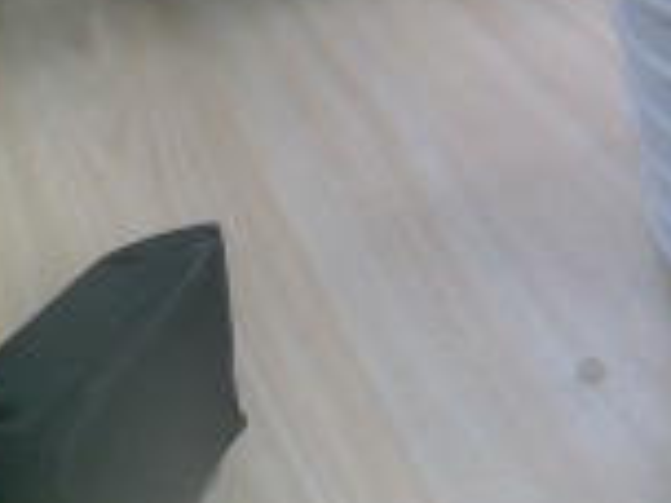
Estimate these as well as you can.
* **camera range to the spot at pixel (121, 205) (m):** 0.303
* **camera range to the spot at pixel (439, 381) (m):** 0.216
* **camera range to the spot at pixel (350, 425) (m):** 0.218
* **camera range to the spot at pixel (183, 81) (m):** 0.338
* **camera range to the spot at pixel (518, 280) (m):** 0.227
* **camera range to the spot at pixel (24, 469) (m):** 0.069
